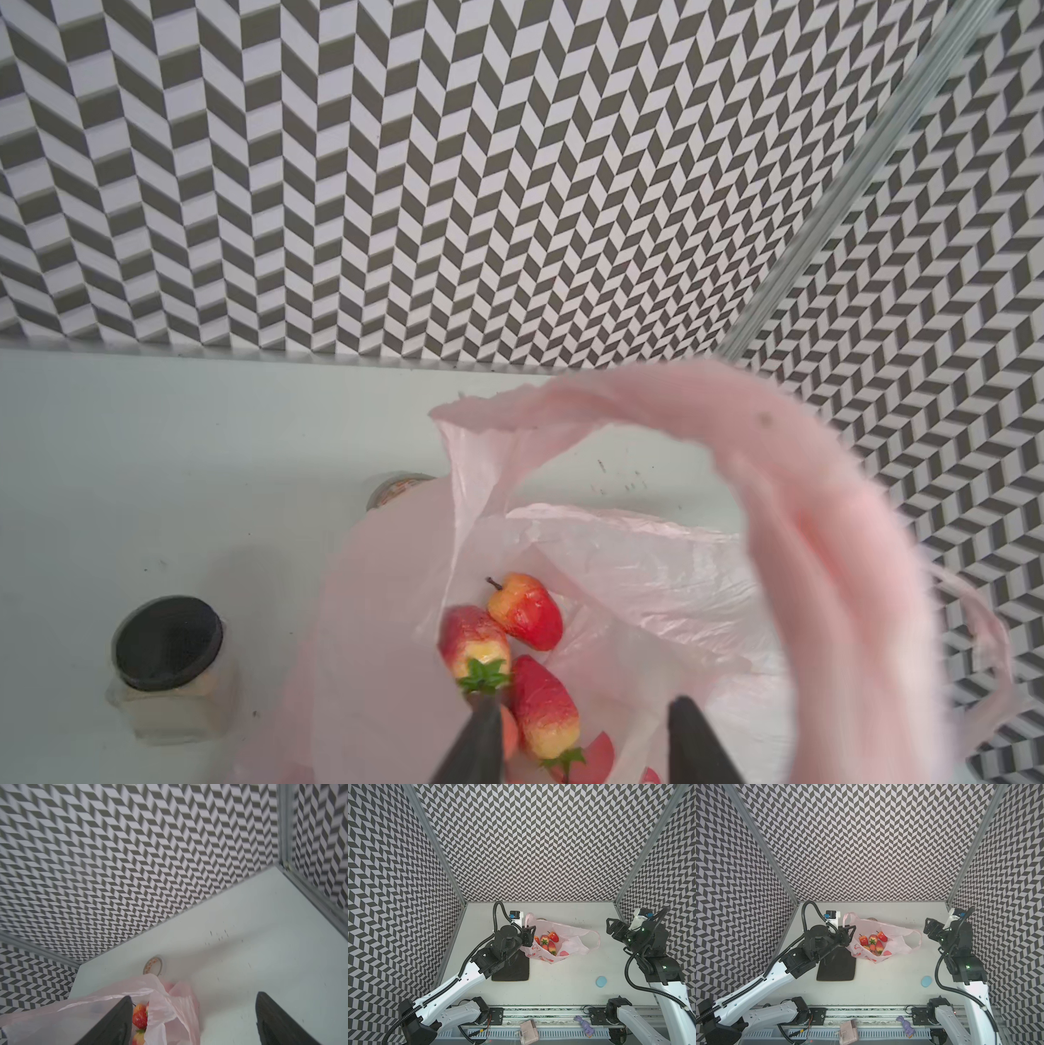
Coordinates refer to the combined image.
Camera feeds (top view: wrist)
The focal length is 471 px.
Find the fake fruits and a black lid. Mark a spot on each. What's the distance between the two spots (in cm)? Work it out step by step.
Fake fruits: at (538, 694), depth ≈ 34.2 cm
Black lid: at (168, 642), depth ≈ 24.3 cm
Offset in the image plane ≈ 19.8 cm
Depth offset = 34.2 − 24.3 = 9.9 cm
Distance = √(offset in the image plane² + depth offset²) = √(19.8² + 9.9²) = 22.1 cm
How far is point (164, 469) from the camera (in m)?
0.400
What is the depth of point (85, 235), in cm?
38.7
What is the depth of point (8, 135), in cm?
33.4
